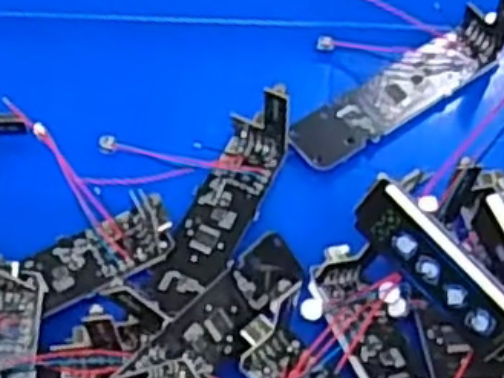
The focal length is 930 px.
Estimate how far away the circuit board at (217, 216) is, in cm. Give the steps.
Edge pixels: (285, 90), (165, 315)
True span ≈ 7.7 cm
Apparent span = sqrt((285 - 165)^2 + (315 - 90)^2) = 255 px
Depth = focal length * true span / apparent span = 930 * 7.7 / 255 = 28.1 cm
